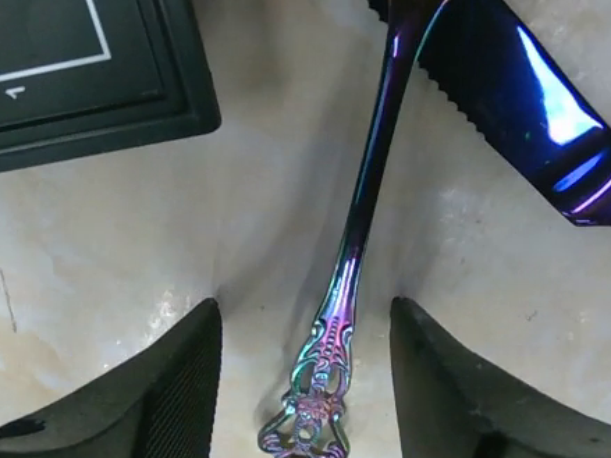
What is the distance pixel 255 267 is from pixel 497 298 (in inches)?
2.36

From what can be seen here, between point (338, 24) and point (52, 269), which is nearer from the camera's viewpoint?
point (338, 24)

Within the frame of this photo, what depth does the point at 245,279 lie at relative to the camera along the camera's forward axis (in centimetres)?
14.7

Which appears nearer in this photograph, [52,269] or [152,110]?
[152,110]

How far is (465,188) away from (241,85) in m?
0.054

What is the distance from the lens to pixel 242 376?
0.163 metres

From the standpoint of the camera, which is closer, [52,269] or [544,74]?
[544,74]

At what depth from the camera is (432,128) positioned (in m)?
0.127

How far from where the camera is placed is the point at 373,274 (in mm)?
145

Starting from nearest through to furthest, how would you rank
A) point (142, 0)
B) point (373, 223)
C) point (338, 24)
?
point (142, 0) < point (338, 24) < point (373, 223)

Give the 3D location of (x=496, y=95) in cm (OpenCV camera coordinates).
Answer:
(3.8, -2.7, 12.0)

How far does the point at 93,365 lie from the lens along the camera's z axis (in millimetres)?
162

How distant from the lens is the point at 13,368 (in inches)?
6.44

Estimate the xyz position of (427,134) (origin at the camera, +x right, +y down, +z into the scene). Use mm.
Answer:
(26, -20, 127)

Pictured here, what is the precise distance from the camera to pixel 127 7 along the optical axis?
0.315 ft

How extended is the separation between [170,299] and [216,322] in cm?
2.1

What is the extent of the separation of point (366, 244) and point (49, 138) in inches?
2.74

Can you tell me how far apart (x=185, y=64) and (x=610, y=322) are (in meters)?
0.121

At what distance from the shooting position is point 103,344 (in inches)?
6.24

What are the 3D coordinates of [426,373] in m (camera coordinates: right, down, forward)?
(0.020, 0.024, 0.098)

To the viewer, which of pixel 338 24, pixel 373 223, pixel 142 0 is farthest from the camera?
pixel 373 223

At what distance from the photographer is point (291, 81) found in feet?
0.402

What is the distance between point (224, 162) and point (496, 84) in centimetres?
5.8
